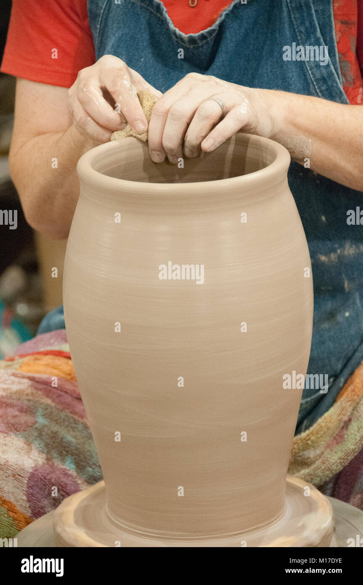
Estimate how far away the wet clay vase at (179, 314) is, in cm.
129.3
